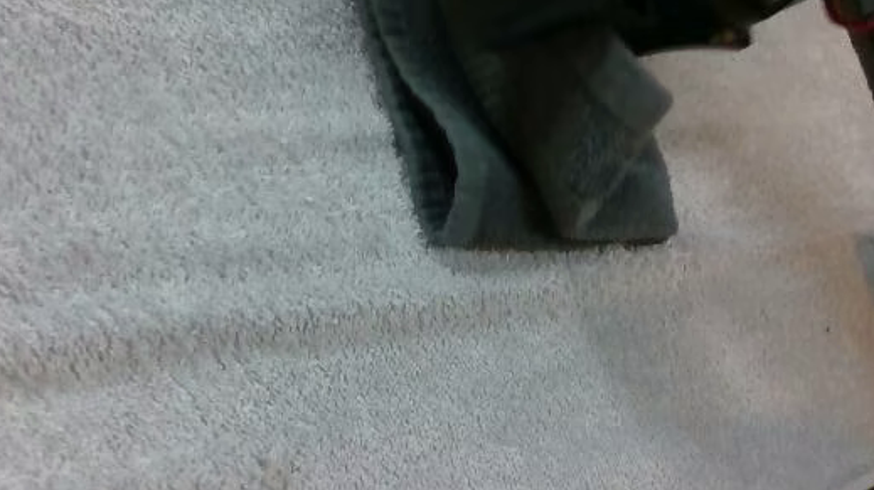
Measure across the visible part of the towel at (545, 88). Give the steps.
Real span ≈ 10.4 cm
Opposite edges: (383, 96), (658, 84)
Span in the image = √((658 - 383)² + (96 - 84)²) = 275 px
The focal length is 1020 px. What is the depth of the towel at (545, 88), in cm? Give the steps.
Depth = focal length · real span / span in the image = 1020 · 10.4 / 275 = 38.6 cm
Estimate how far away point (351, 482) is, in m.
0.34
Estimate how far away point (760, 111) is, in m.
0.56
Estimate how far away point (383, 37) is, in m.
0.39
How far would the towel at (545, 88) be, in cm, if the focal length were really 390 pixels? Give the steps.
Depth = focal length · real span / span in the image = 390 · 10.4 / 275 = 14.7 cm
